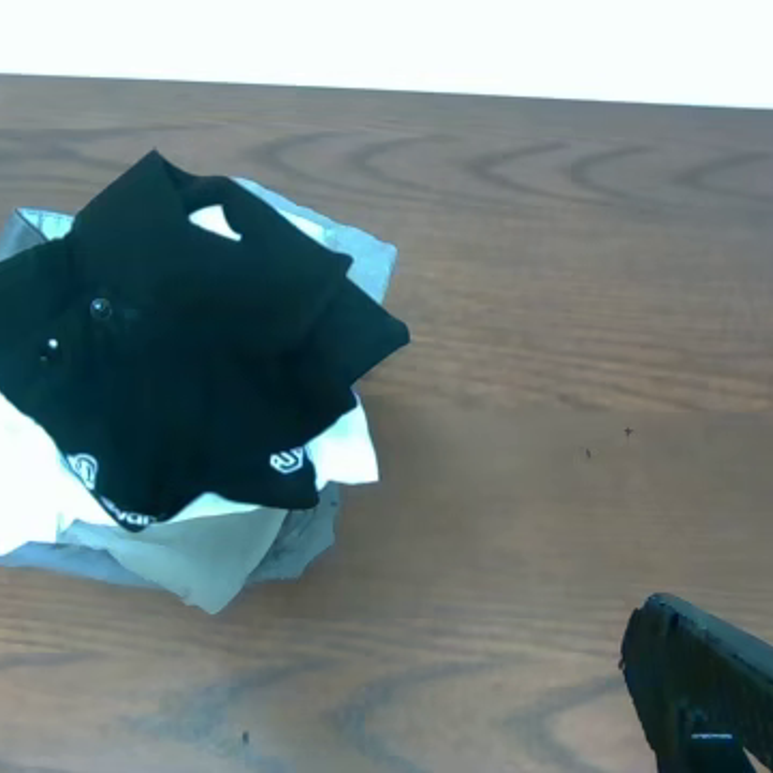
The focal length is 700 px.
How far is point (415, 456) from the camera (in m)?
0.502
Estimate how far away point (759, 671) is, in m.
0.070
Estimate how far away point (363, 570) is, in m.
0.461
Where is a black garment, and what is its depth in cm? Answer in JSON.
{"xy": [179, 342], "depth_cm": 37.0}
